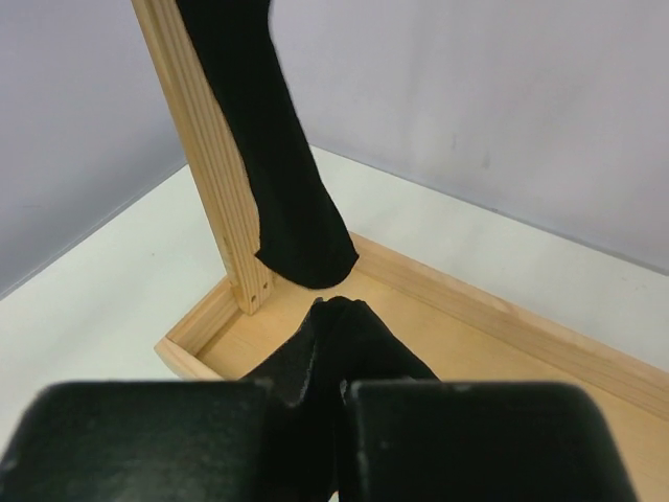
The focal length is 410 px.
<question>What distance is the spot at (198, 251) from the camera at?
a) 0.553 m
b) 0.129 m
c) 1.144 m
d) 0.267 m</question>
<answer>a</answer>
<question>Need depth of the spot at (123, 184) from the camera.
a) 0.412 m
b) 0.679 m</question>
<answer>b</answer>
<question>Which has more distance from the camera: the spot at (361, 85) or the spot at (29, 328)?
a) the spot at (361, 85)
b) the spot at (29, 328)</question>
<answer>a</answer>
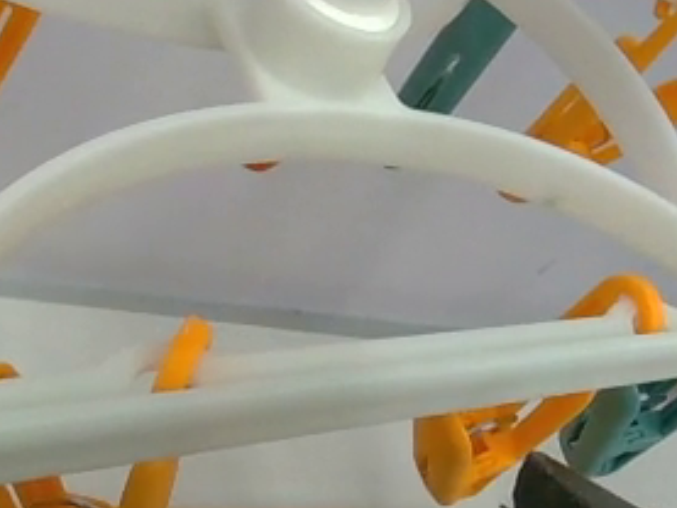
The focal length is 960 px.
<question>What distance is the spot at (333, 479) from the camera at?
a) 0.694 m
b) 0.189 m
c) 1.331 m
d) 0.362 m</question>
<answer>a</answer>
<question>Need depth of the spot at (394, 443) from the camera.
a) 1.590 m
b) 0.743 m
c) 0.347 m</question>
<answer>b</answer>
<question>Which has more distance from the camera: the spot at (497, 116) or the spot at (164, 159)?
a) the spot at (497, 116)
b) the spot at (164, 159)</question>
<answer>a</answer>
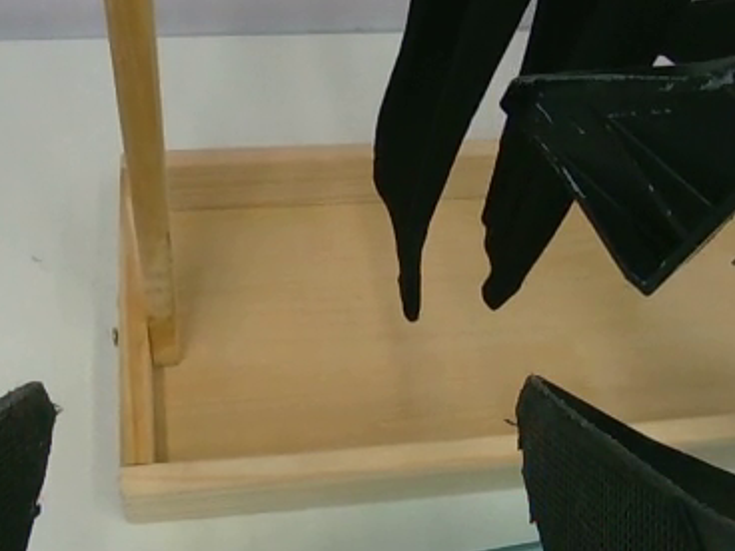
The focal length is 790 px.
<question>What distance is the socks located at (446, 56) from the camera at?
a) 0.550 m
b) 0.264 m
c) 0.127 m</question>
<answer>b</answer>
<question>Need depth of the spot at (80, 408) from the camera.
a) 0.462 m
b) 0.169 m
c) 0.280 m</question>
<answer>a</answer>
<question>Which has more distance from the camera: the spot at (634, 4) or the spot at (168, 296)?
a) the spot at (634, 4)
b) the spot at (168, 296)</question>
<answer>b</answer>
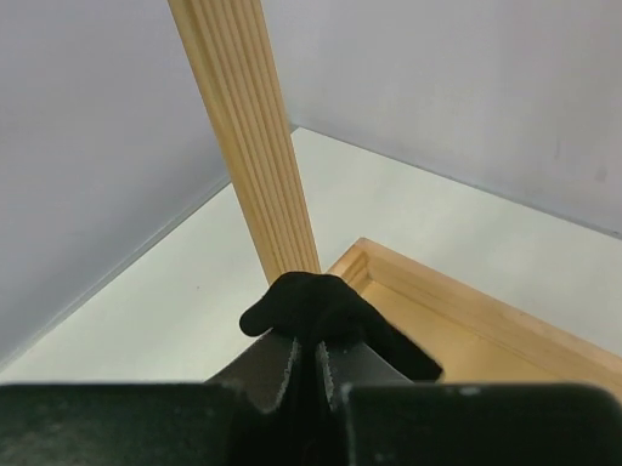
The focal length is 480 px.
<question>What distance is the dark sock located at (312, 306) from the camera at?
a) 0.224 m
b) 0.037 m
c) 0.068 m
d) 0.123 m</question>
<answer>d</answer>
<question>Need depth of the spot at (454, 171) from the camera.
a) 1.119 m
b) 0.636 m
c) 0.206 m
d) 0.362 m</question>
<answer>b</answer>
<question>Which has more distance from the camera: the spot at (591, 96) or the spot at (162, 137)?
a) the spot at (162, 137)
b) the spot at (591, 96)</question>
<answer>a</answer>
